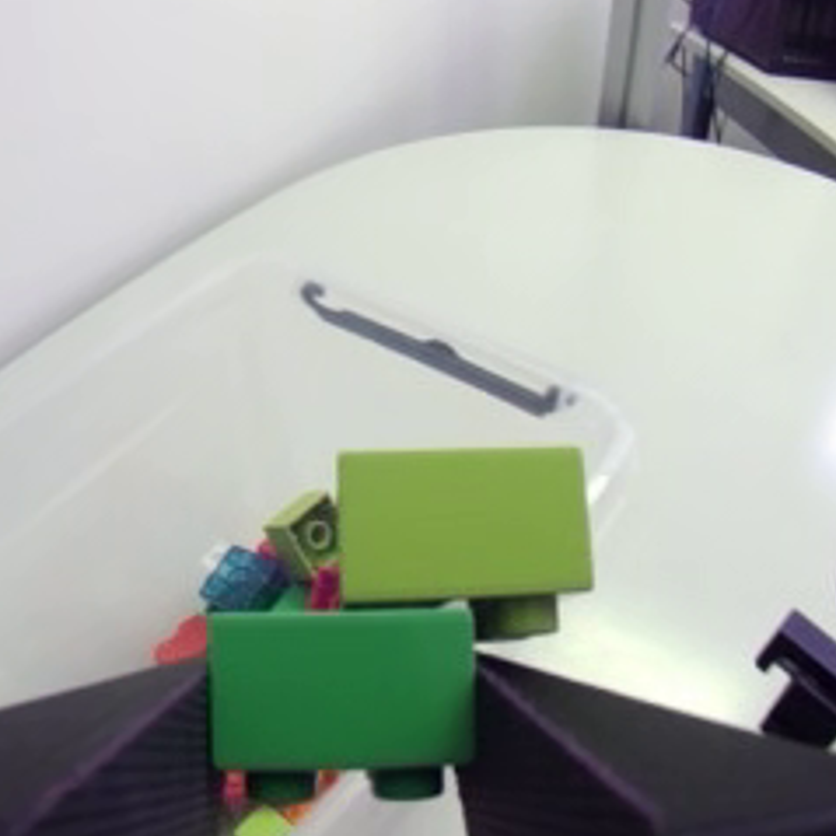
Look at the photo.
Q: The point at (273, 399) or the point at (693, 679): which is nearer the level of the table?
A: The point at (693, 679).
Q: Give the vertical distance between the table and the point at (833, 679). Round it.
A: 5 in.
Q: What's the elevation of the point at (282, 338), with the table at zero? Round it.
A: 6 in.
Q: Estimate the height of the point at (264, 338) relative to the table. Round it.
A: 6 in.
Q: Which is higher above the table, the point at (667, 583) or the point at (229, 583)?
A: The point at (229, 583).
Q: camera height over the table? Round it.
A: 14 in.
